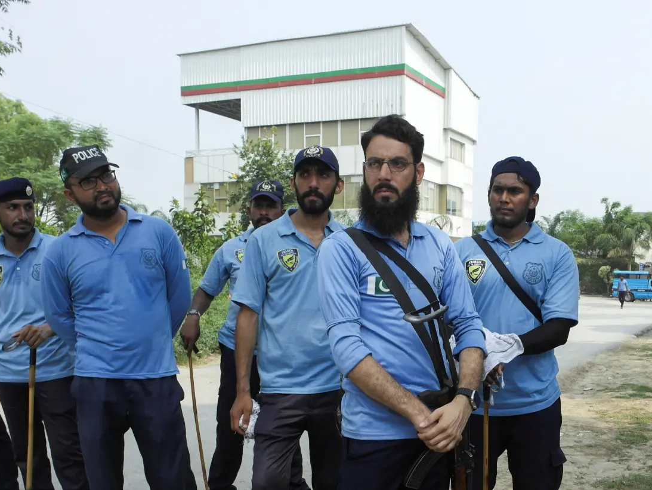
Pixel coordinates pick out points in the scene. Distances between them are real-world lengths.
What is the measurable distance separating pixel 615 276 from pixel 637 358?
33.7 m

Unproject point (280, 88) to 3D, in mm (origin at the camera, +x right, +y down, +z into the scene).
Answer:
(-2390, -8261, 36012)

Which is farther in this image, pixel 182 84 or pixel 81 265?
pixel 182 84

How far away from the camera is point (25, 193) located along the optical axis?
4.64 meters

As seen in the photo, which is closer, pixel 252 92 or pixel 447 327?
pixel 447 327

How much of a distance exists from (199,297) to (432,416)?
3263 mm

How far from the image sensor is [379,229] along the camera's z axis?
2.85 meters

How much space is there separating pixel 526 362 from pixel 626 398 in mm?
6860

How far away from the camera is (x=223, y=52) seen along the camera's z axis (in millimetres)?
37434

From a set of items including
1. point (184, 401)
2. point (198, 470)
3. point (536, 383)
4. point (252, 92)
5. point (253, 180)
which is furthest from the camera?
point (252, 92)

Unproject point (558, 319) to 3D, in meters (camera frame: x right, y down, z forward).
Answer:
(1.23, 0.39, 3.60)

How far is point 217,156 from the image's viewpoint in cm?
3775

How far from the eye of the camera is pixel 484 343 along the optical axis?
281cm

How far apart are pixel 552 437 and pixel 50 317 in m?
2.79

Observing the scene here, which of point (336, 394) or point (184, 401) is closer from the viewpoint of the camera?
point (336, 394)

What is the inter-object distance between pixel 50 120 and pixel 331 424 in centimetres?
2971

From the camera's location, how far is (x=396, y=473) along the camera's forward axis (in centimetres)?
263

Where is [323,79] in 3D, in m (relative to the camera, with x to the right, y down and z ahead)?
(-0.12, -8.53, 35.16)

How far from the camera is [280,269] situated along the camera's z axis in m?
3.87

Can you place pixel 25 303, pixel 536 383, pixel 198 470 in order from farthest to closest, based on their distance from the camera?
1. pixel 198 470
2. pixel 25 303
3. pixel 536 383

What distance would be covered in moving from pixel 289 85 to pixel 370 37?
490cm

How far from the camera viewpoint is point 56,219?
100ft

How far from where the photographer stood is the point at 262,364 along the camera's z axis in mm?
3887
